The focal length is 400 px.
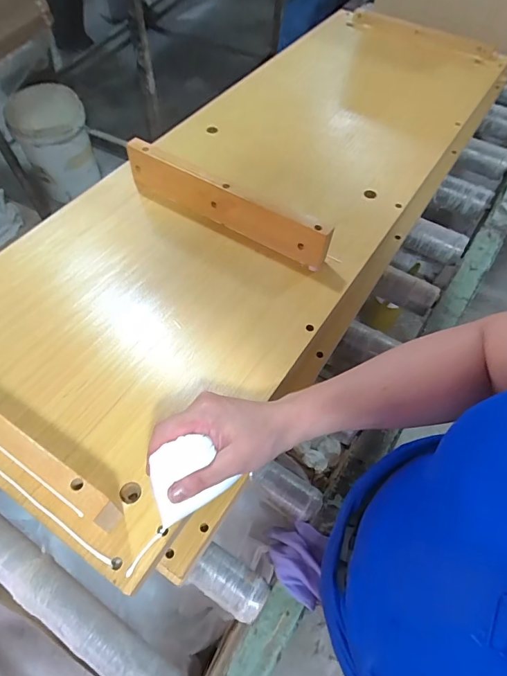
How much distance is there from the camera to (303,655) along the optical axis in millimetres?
1036

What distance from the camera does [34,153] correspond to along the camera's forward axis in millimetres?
1601

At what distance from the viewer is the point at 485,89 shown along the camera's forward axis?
36.54 inches

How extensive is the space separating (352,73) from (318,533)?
86.2 centimetres

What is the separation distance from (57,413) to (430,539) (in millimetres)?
343

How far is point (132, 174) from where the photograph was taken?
58.4 centimetres

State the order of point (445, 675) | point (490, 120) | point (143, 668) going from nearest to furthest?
point (445, 675) → point (143, 668) → point (490, 120)

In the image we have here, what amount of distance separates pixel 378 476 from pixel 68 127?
5.683ft

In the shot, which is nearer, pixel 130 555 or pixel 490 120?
pixel 130 555

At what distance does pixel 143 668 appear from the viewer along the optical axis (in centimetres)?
45.3

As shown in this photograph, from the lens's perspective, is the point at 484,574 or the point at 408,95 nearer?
the point at 484,574

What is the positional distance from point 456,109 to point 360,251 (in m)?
0.616

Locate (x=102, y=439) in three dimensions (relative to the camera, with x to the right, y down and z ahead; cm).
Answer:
(-14.9, 10.0, 37.5)

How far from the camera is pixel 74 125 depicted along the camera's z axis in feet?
5.216

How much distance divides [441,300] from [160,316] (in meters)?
0.541

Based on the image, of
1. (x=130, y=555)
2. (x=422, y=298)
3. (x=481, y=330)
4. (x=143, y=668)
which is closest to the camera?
(x=130, y=555)

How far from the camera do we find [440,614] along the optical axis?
199mm

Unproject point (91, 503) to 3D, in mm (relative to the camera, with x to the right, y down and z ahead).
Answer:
(-126, 129, 291)

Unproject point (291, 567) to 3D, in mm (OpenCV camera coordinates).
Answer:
(51, 309, 511)

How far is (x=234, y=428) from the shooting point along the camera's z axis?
313 millimetres

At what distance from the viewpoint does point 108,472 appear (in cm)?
35.8

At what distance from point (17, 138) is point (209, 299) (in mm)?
1502
